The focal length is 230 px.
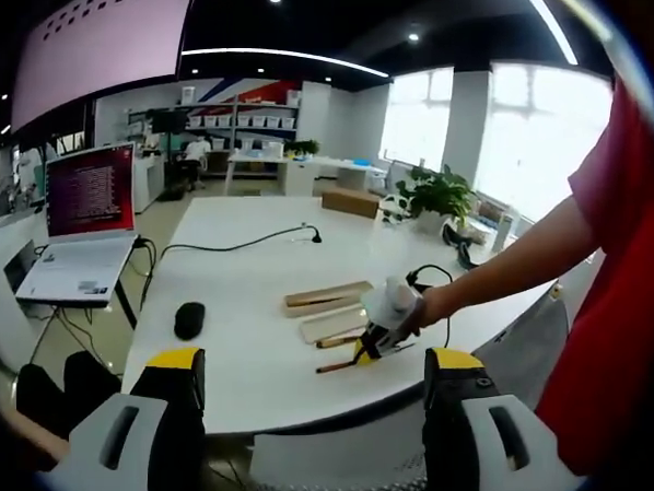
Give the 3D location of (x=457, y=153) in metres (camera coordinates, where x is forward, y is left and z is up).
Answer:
(2.684, -1.828, 1.281)

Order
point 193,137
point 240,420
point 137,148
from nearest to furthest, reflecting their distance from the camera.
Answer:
point 240,420 < point 137,148 < point 193,137

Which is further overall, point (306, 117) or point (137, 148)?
point (306, 117)

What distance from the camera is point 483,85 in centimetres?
199.1

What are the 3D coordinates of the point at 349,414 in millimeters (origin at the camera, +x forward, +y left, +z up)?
(306, -38, -279)

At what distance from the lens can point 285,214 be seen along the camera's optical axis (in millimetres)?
1055

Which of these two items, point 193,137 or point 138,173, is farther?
point 193,137

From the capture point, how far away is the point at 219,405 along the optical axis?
0.272m

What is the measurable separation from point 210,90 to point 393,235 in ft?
19.945

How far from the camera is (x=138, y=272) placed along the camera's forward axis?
1671mm

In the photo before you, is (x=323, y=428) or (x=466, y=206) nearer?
(x=323, y=428)

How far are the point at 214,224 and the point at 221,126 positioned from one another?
16.804 ft

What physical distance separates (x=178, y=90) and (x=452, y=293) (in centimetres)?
668.4

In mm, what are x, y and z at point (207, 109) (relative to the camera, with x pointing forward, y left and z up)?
(4430, 2933, 3336)

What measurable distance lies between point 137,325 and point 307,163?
3031mm

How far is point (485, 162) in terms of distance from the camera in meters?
2.323

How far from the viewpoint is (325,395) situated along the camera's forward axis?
1.079 ft

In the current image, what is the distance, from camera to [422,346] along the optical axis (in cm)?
45.0

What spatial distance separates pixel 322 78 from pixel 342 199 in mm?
5666

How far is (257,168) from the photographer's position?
16.385ft

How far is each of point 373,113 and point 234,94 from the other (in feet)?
11.572

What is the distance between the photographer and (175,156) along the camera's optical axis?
11.506 feet

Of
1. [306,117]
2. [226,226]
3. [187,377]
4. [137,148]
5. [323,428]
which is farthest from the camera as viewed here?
[306,117]
